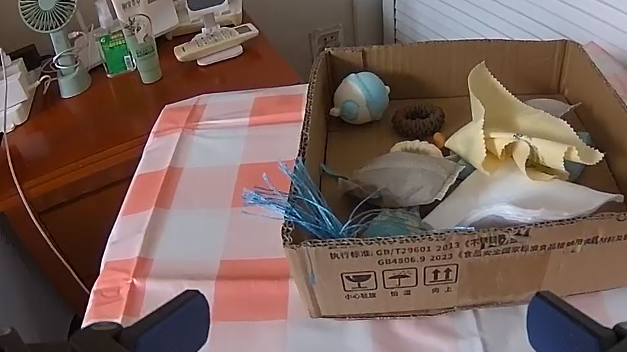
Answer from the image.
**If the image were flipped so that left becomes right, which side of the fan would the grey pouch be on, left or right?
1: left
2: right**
1

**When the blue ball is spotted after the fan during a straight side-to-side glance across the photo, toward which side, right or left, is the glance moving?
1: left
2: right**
2

